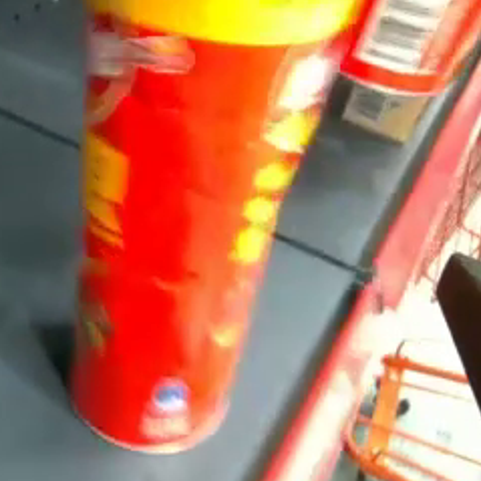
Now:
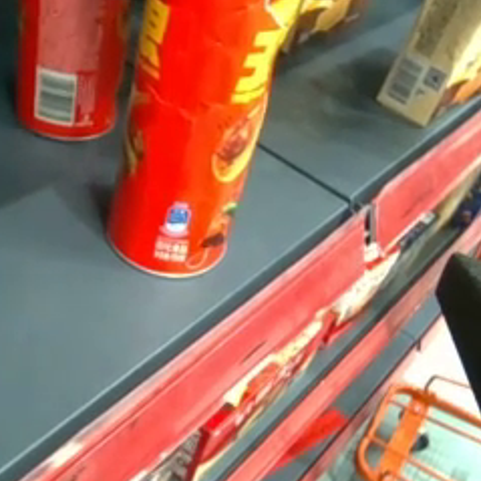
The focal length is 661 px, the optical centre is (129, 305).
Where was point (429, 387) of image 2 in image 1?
[400, 351]
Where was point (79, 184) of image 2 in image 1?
[20, 324]
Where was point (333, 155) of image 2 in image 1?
[314, 207]
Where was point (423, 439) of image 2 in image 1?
[403, 405]
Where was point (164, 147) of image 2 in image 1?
[139, 323]
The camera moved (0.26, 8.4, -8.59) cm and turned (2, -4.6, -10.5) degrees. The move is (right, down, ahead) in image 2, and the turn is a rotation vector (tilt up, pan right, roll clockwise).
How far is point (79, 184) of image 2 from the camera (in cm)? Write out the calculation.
Same point in image 1: (20, 324)
Lens distortion: small
With the camera's turn undone = (20, 324) rotated by (-2, 4.6, 10.5) degrees = (70, 332)
Parallax in y = 332 - 184 = 148 px
Pixels from centre = 332 - 305 = 27 px
Depth = (focal length * move down - pixels from centre * move ahead) / parallax = (661 * 8.4 - 27 * (-8.59)) / 148 = (5552.4 - (-231.93)) / 148 = 5784.33 / 148 = 39.1 cm
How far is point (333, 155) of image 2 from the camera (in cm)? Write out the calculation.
Same point in image 1: (314, 207)
Lens distortion: small
With the camera's turn undone = (314, 207) rotated by (-2, 4.6, 10.5) degrees = (385, 269)
Parallax in y = 269 - 155 = 114 px
Pixels from centre = 269 - 305 = -36 px
Depth = (focal length * move down - pixels from centre * move ahead) / parallax = (661 * 8.4 - (-36) * (-8.59)) / 114 = (5552.4 - 309.24) / 114 = 5243.16 / 114 = 46.0 cm
